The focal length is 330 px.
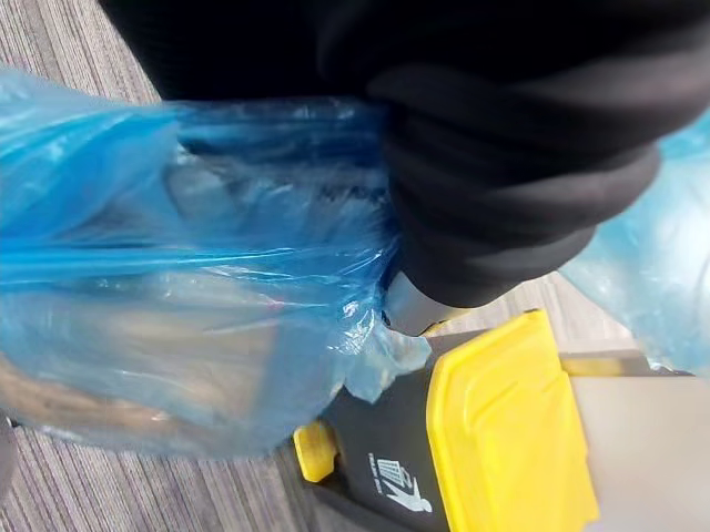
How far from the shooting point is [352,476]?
1.841 ft

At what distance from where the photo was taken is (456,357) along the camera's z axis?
387 millimetres

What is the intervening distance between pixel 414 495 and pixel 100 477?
45.0 centimetres

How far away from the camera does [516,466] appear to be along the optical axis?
41.1 centimetres

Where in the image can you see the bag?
[168,298]

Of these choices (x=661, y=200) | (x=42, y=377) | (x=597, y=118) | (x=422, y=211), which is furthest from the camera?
(x=661, y=200)

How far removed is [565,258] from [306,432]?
2.191ft

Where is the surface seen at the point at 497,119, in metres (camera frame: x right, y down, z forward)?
(0.019, -0.022, 0.048)

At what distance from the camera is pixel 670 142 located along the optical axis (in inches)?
4.18

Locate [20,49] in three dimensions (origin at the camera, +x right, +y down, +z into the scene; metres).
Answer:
(-0.525, -0.347, 0.496)

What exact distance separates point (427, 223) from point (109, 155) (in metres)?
0.090

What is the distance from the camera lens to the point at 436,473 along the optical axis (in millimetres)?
358

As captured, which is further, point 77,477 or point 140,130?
point 77,477

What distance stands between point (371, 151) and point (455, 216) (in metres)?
0.032

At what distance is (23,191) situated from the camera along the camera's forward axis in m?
0.097

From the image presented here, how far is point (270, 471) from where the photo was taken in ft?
2.076

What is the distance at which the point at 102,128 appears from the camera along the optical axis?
9.1 cm
